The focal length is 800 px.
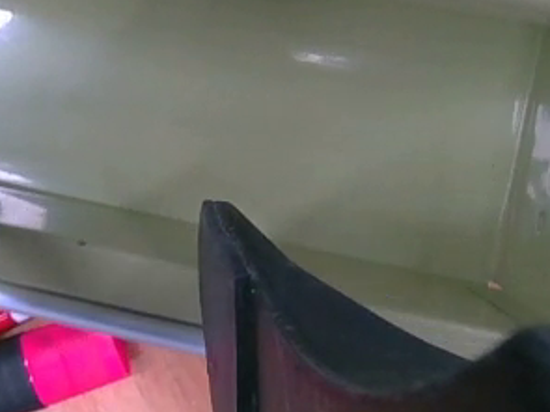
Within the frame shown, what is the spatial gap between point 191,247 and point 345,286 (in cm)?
3.3

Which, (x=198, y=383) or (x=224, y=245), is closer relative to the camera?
(x=224, y=245)

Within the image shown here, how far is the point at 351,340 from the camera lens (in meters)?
0.084

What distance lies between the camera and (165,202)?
8.11 inches

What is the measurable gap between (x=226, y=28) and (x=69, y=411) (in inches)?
6.40

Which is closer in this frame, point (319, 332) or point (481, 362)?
point (481, 362)

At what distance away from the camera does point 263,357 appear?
0.084m

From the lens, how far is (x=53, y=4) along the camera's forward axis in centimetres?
19.7

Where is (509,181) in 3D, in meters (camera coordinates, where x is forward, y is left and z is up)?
(0.212, -0.057, 0.007)

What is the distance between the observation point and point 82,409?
0.293 meters

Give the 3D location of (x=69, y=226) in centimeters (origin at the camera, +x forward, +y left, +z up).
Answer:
(16.5, 4.3, -0.4)

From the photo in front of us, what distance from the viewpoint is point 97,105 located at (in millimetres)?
201

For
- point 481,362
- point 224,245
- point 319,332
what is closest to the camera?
point 481,362

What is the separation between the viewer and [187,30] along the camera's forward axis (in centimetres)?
20.1

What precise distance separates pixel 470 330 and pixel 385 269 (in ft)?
0.150

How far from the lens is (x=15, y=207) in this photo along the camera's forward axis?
16.7cm

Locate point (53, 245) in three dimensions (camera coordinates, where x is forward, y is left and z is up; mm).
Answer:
(151, 43, -8)

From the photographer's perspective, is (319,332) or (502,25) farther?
(502,25)

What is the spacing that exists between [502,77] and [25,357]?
0.581 ft

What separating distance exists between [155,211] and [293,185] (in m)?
0.036

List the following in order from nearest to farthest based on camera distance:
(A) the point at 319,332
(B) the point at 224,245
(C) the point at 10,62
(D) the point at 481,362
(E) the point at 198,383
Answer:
(D) the point at 481,362
(A) the point at 319,332
(B) the point at 224,245
(C) the point at 10,62
(E) the point at 198,383

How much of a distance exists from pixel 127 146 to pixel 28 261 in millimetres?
59

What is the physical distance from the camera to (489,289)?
21.0cm
